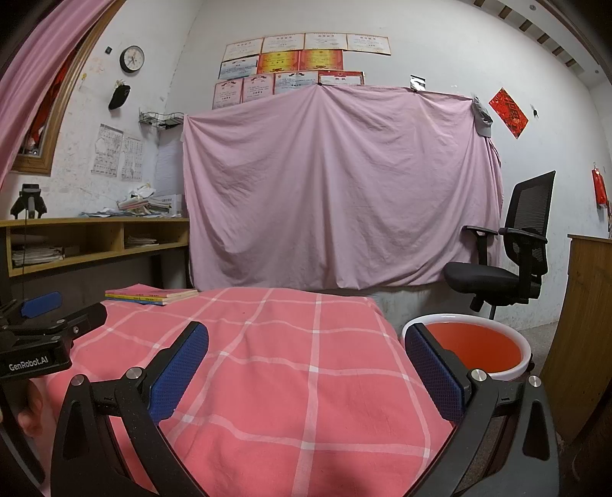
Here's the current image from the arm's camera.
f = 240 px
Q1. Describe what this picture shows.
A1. A room seen from a gripper's camera, with a pink checked cloth over a flat surface in front, a large pink sheet hung on the wall below rows of certificates, a wooden shelf on the left, and a black office chair and a round bucket on the right.

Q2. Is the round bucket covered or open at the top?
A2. Open at the top

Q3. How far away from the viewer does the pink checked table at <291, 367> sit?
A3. 8.7in

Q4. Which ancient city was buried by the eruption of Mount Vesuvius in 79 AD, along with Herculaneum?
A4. Pompeii was buried by that eruption.

